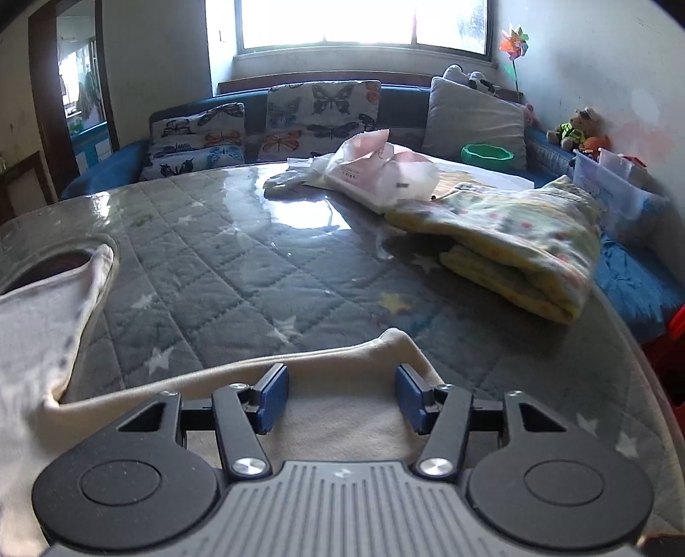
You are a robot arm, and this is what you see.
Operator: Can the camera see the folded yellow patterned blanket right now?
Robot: Yes
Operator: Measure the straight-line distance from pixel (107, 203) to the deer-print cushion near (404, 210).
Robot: Not in view
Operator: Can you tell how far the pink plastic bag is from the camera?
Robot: 29.4 centimeters
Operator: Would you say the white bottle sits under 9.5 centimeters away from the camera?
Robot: Not in view
